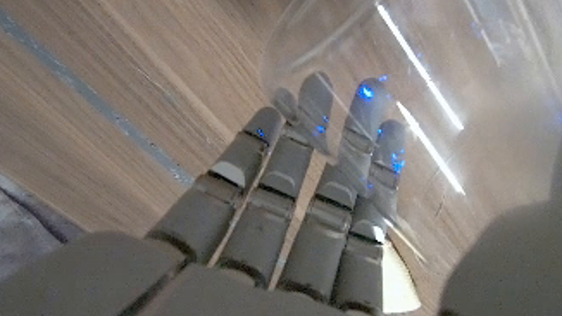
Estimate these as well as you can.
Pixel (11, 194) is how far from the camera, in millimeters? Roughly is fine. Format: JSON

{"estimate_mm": 505}

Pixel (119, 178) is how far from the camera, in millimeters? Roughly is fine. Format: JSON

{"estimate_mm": 406}

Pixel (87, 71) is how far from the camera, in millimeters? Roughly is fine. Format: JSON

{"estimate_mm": 309}

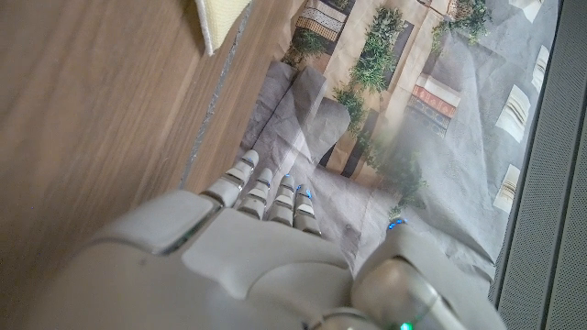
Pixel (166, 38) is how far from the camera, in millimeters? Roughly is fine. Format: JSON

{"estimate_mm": 166}

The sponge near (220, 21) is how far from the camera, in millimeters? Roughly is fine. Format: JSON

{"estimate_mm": 195}

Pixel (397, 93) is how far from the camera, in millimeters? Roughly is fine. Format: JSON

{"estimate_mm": 600}

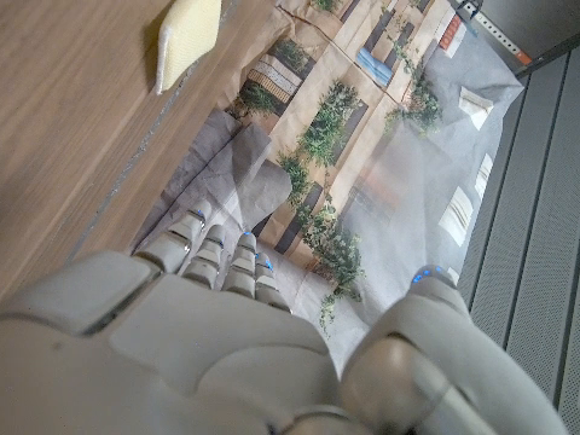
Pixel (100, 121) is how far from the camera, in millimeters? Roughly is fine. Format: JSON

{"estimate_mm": 226}

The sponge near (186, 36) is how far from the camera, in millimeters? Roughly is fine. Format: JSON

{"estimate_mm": 260}

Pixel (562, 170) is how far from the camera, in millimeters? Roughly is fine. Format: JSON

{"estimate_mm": 1580}

